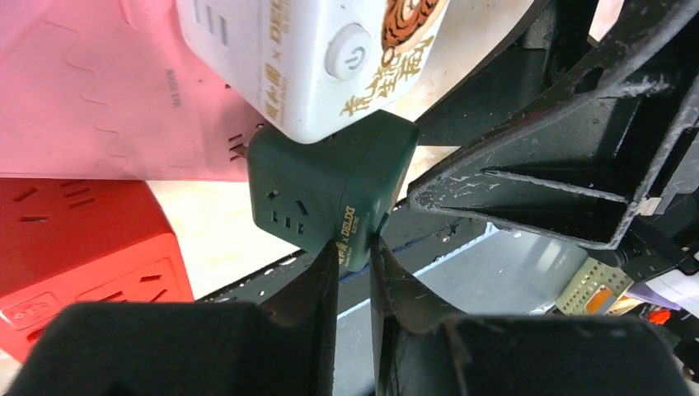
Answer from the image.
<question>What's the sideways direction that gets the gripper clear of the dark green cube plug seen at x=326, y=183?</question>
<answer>right</answer>
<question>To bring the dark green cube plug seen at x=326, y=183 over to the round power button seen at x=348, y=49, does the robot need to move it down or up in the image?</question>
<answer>up</answer>
